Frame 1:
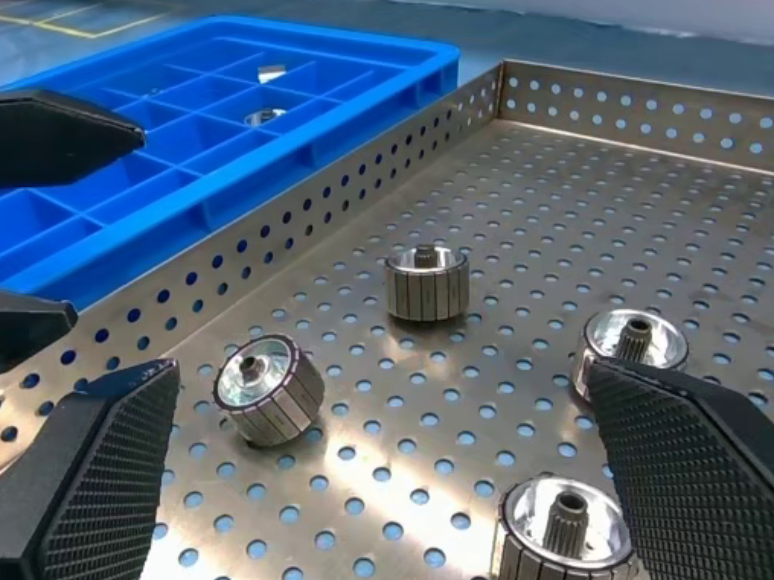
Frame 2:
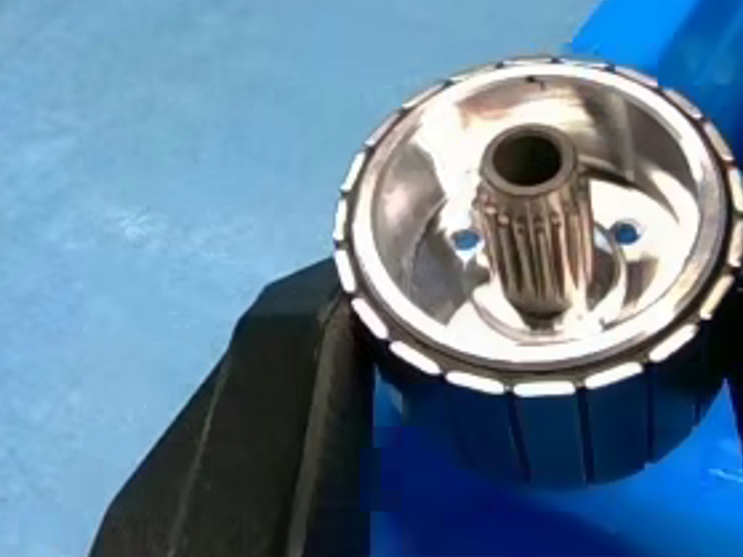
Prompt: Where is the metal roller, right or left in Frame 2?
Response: right

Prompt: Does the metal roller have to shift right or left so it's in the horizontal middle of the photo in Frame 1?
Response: right

